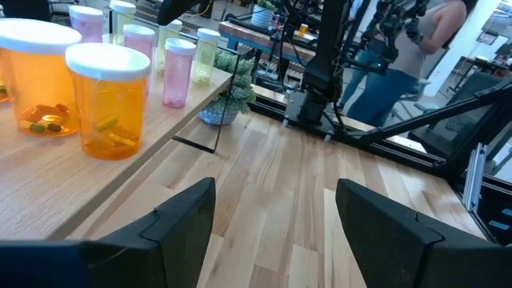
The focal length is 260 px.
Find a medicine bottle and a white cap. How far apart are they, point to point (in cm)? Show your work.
Medicine bottle: at (36, 40), depth ≈ 14.6 cm
White cap: at (109, 62), depth ≈ 14.7 cm
Offset in the image plane ≈ 4.2 cm
Depth offset = 14.7 − 14.6 = 0.1 cm
Total distance = √(offset in the image plane² + depth offset²) = √(4.2² + 0.1²) = 4.2 cm
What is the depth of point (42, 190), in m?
0.145
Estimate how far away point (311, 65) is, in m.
0.580
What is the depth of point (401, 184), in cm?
55.6
